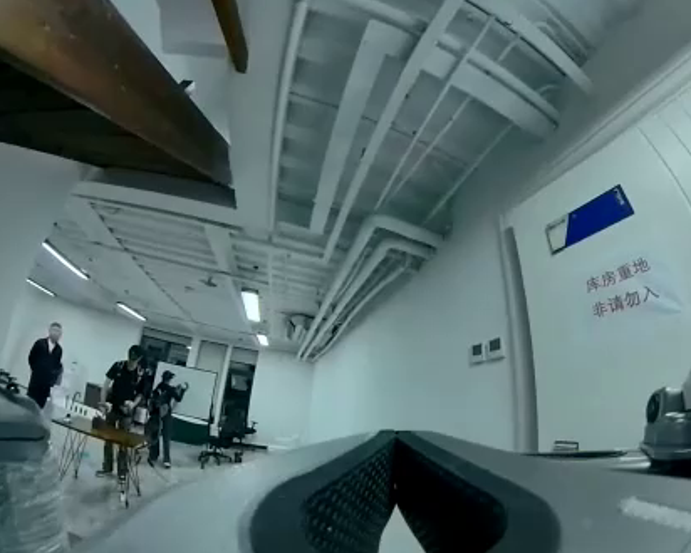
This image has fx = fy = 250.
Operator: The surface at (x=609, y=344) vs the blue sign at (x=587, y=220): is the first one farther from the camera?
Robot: No.
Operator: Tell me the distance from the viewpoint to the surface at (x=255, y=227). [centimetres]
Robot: 176.7 centimetres.
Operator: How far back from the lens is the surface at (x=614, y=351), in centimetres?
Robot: 38.9 centimetres.
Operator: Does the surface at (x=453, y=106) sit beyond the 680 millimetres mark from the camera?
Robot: Yes.
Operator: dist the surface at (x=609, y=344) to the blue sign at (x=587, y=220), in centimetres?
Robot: 37.8 centimetres.
